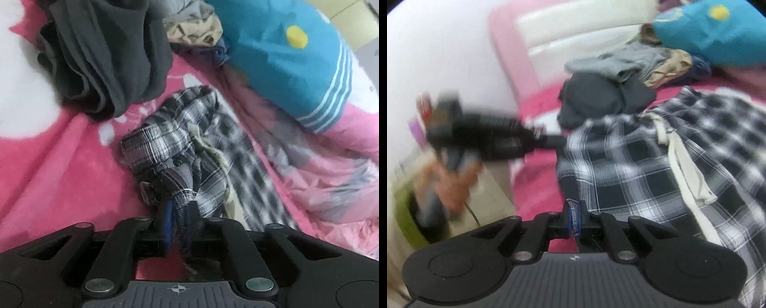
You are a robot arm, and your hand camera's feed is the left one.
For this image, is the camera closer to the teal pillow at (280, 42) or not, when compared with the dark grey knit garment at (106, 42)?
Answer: No.
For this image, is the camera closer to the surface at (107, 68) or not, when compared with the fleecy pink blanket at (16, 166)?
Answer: No.
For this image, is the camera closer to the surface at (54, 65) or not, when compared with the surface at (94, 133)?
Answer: Yes.
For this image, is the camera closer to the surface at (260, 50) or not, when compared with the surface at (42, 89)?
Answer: No.
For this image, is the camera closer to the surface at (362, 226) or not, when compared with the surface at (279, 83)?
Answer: No.
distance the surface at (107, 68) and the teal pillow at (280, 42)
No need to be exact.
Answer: Approximately 448 millimeters.
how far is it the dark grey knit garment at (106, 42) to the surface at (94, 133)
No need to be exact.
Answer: Approximately 67 millimeters.
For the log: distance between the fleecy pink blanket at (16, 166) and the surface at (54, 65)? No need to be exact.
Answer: Approximately 79 millimeters.
